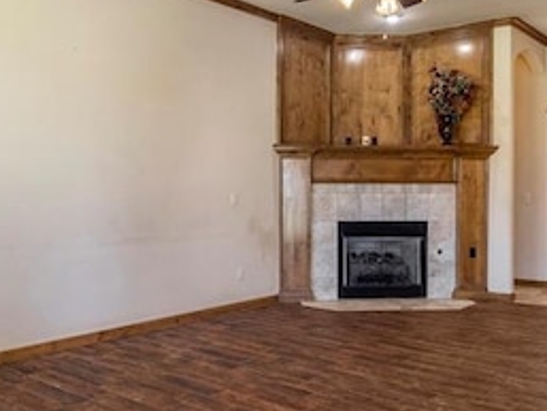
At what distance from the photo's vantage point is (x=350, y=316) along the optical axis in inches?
236

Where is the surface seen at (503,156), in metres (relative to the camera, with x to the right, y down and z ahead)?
(2.62, -0.57, 6.96)

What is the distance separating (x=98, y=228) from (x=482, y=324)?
3.53 meters

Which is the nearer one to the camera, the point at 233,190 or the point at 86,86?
the point at 86,86

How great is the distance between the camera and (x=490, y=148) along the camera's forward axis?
6820mm

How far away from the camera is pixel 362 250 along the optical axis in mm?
7003

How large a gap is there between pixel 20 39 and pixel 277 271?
360cm

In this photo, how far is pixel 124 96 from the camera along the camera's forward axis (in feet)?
16.7

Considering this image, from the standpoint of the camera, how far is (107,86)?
494 cm

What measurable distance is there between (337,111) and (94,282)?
155 inches

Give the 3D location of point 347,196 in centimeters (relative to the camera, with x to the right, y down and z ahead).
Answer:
(84, -10, 692)

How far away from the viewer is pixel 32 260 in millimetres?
4467

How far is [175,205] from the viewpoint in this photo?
18.2ft

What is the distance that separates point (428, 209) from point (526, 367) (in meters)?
2.89

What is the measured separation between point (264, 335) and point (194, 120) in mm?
2087

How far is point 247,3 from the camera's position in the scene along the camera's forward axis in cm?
619

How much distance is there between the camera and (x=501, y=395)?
3.74 meters

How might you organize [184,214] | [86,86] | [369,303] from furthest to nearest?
1. [369,303]
2. [184,214]
3. [86,86]

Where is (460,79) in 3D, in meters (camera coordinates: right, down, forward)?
(2.15, -1.45, 6.98)

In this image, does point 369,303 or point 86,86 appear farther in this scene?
point 369,303

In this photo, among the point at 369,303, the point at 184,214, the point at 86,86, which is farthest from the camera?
the point at 369,303

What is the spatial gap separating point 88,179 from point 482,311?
407 centimetres
